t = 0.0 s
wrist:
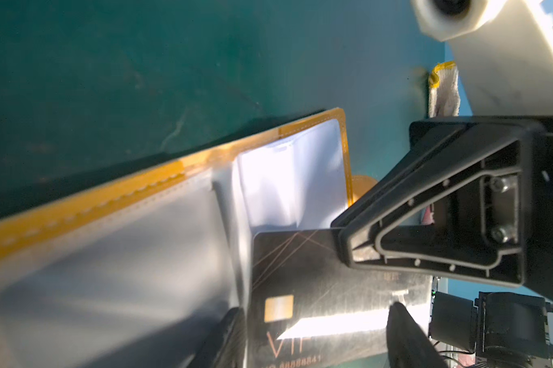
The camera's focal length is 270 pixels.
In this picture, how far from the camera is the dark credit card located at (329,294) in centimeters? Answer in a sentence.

The estimated depth of the dark credit card located at (329,294) from the camera is 11.1 centimeters.

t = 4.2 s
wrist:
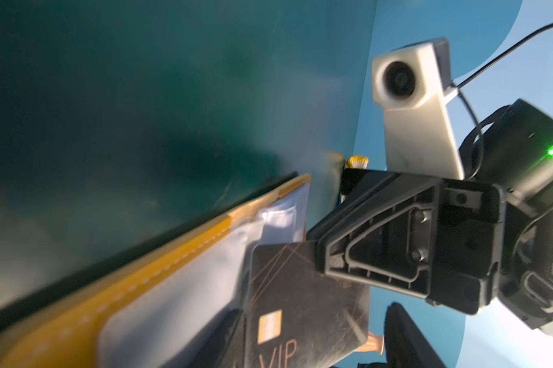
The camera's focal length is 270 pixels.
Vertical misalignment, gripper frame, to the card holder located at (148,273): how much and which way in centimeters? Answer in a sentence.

To line the gripper up with the card holder located at (148,273) in its own frame, it must move 4.2 centimeters up.

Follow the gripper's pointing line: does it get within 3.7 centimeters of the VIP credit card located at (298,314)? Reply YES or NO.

YES.

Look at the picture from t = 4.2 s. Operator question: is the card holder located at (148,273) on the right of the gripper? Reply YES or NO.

NO.

